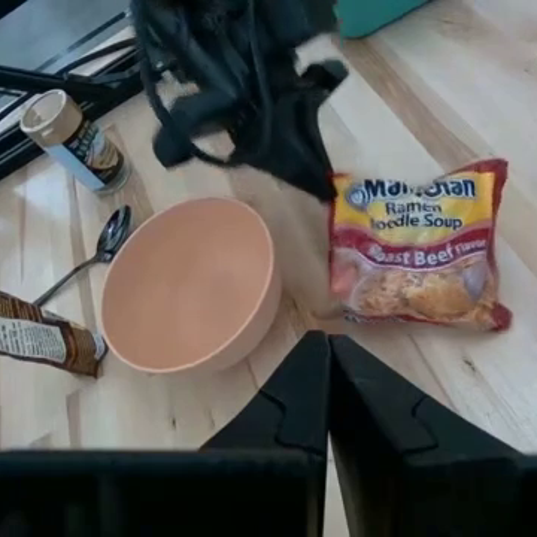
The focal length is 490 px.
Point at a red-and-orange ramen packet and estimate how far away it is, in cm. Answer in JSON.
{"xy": [413, 273], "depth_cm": 32.7}
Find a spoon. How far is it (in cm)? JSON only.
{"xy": [115, 231], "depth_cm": 50.0}
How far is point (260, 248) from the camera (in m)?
0.39
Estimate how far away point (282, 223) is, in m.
0.45
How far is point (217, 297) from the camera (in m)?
0.42
